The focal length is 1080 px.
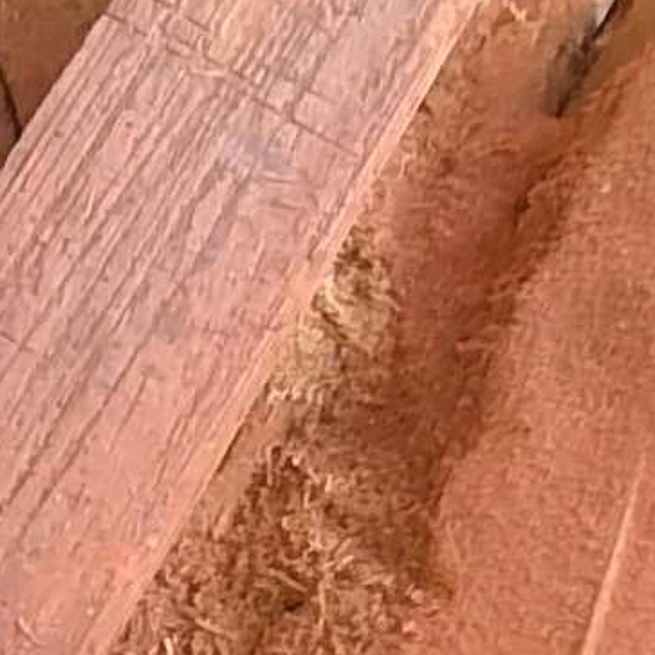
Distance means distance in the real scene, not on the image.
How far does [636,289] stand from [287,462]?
0.27 metres

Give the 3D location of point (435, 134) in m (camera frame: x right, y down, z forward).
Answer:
(0.087, -0.159, 0.947)

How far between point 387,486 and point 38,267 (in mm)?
301

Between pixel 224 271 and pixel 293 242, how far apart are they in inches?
1.91

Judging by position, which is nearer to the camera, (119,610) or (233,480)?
(119,610)

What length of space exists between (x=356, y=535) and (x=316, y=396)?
12.5 cm

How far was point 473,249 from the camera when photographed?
2.949ft

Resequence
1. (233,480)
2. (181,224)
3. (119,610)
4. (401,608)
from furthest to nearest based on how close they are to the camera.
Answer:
(233,480)
(401,608)
(181,224)
(119,610)

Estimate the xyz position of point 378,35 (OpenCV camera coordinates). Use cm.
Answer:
(3.0, -18.8, 73.5)

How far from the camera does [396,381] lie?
2.748ft

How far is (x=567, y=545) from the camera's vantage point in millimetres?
724

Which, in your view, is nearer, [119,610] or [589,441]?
[119,610]

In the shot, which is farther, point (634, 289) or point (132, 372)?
point (634, 289)

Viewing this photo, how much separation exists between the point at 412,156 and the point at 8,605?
520 mm

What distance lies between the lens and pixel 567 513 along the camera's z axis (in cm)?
73.2

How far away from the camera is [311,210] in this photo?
0.68 meters

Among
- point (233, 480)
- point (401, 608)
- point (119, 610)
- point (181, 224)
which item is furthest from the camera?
point (233, 480)

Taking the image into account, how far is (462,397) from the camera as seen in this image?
793 mm

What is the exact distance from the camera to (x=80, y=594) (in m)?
0.58

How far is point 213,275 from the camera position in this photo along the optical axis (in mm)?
657

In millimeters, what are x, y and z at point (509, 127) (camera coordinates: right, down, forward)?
(149, -165, 958)

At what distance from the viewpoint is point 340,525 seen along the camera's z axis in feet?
2.53

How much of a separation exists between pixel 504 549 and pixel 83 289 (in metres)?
0.33
